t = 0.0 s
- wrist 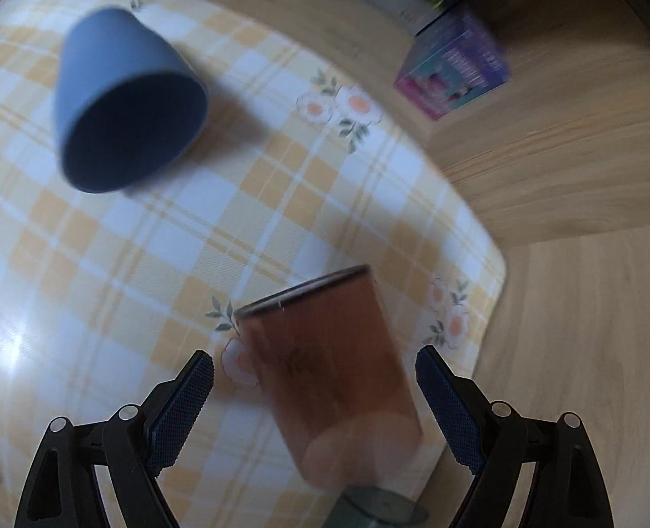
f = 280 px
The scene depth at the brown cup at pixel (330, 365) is 102 mm.
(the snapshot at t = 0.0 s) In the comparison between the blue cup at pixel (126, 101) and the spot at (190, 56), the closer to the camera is the blue cup at pixel (126, 101).
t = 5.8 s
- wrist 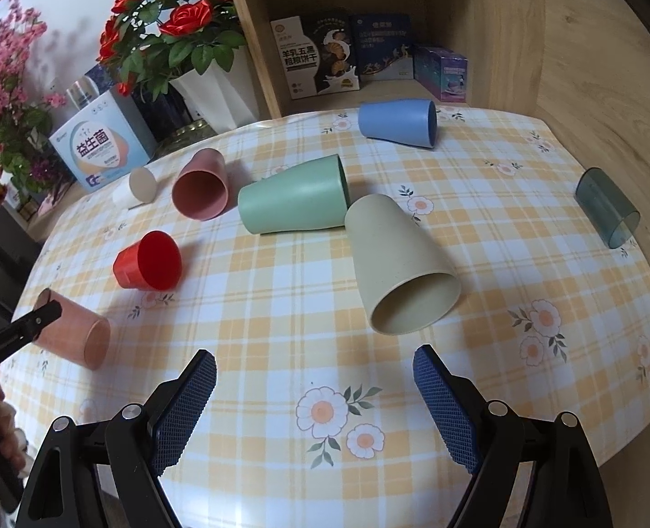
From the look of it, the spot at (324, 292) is 246 mm from the camera.
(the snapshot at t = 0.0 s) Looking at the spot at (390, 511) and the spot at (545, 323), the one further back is the spot at (545, 323).
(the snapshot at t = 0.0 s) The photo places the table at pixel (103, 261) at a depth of 111 mm.
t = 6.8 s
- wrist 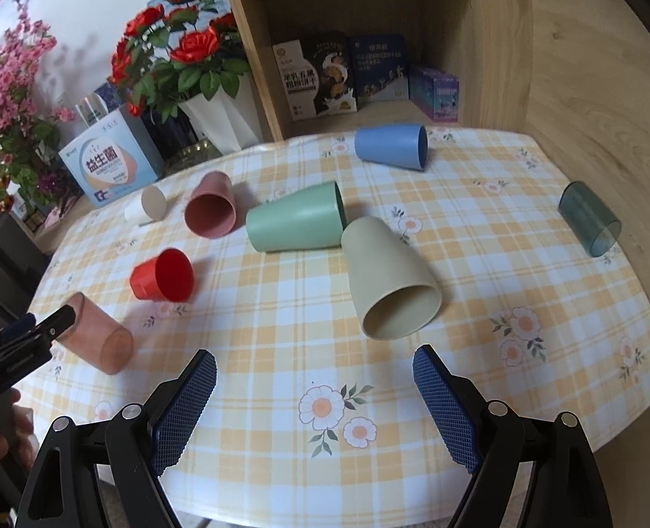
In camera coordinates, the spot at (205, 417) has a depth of 215 mm.
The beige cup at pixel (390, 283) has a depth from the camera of 199 mm.
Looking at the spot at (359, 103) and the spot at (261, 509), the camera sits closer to the spot at (261, 509).
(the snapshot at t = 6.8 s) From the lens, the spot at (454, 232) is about 312 mm away.
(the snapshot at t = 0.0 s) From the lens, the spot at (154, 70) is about 67 mm away.
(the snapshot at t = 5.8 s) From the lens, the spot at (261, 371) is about 210 mm away.
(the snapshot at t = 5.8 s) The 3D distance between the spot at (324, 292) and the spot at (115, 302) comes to 268 mm.
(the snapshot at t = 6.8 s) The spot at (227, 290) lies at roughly 308 mm from the camera.
